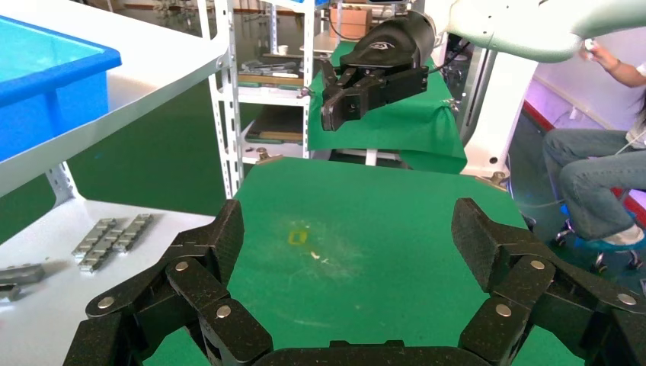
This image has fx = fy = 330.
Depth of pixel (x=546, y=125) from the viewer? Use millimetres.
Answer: 3160 millimetres
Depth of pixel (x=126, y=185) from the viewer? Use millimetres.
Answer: 2052 millimetres
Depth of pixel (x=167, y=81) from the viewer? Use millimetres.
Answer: 487 millimetres
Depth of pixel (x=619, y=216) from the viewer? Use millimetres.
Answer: 1404 millimetres
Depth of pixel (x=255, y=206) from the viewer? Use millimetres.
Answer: 649 millimetres
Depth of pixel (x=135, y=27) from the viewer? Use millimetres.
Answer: 593 millimetres
